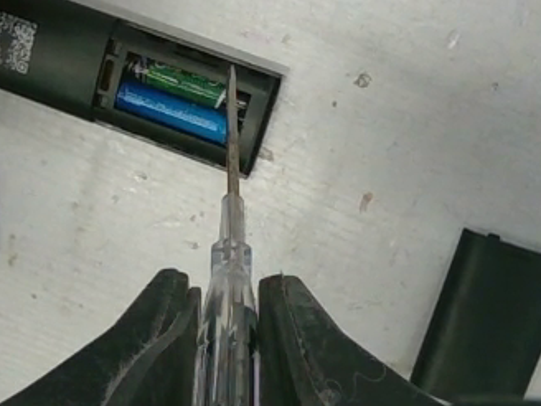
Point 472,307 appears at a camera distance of 25.6 cm.
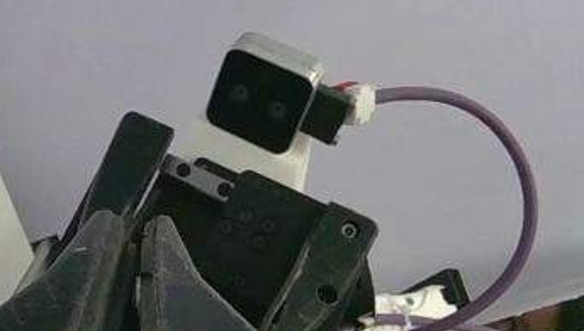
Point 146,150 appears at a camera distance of 28.7 cm.
